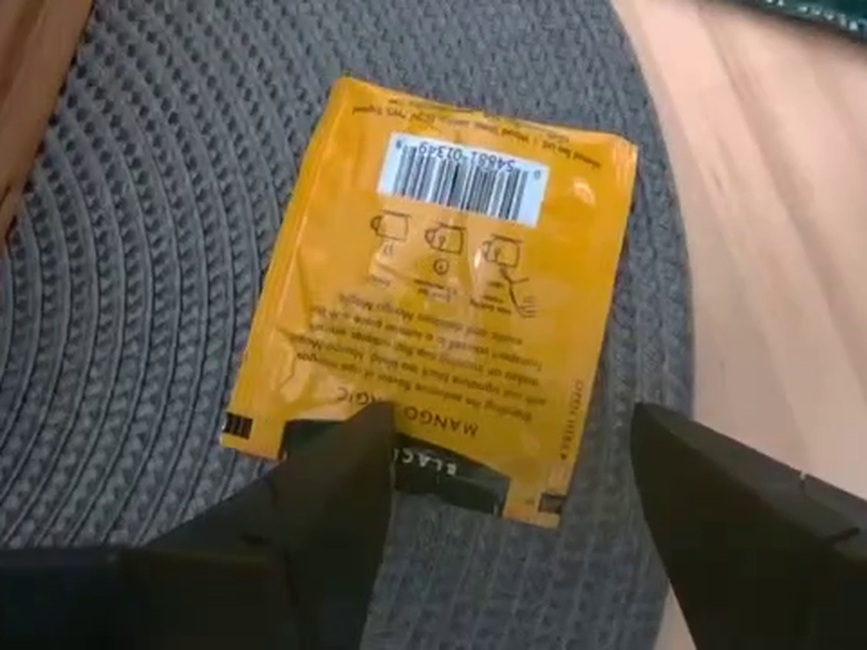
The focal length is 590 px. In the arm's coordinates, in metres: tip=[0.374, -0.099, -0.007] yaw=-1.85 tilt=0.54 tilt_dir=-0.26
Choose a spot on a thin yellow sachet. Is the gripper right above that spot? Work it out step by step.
Thin yellow sachet: at (434, 309)
Going straight down, the gripper lands at: (519, 428)
Error right in the image ≈ -0.016 m
Error up in the image ≈ 0.022 m
Image right, in the arm's axes = (cos(yaw), sin(yaw)) = (cos(-1.85), sin(-1.85)) = (-0.276, -0.961)
Image up, in the arm's axes = (-sin(yaw), cos(yaw)) = (0.961, -0.276)
Move = error right × image right + error up × image up = -0.016 × (-0.276, -0.961) + 0.022 × (0.961, -0.276) = (0.026, 0.009) m
Target = tip + move = (0.374, -0.099) + (0.026, 0.009) = (0.400, -0.090) m
Distance to move = √(0.026² + 0.009²) = 0.028 m
Lined up (within 0.02 m)? 0.028 ≥ 0.02, so no
